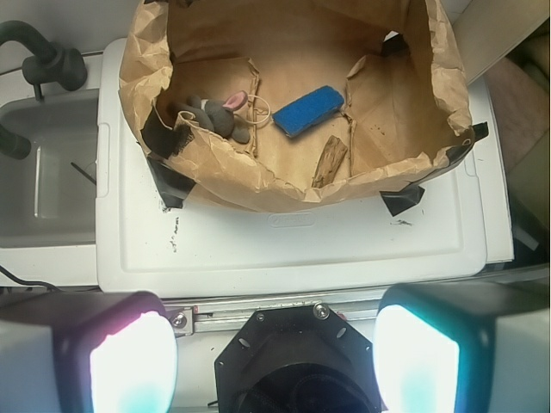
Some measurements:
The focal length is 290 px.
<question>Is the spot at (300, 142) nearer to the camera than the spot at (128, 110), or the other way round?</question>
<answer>spot at (128, 110)</answer>
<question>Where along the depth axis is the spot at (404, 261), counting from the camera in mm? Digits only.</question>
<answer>287</answer>
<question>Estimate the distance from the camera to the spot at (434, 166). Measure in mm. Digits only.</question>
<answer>165</answer>
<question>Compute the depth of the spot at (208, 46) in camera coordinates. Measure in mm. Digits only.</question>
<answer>302</answer>
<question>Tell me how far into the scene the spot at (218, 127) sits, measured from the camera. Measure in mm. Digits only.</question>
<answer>280</answer>
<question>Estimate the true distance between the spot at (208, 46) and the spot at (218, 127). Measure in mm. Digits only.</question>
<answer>100</answer>
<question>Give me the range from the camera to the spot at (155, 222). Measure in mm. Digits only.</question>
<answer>307</answer>
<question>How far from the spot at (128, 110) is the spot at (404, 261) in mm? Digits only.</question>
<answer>285</answer>
